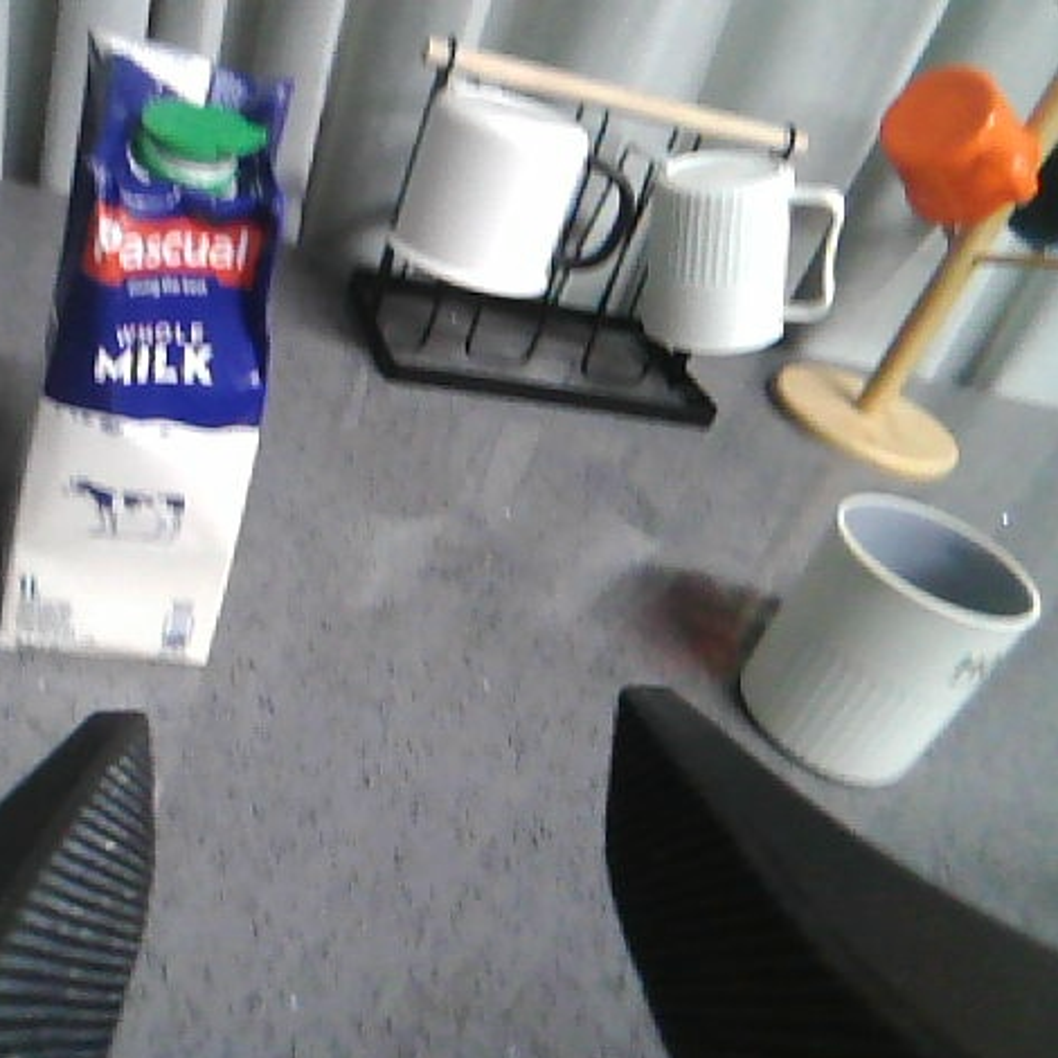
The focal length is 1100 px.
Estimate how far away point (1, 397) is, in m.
0.516
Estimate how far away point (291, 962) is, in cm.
32.1
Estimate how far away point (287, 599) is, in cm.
45.4
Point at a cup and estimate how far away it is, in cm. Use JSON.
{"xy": [903, 608], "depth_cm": 41.2}
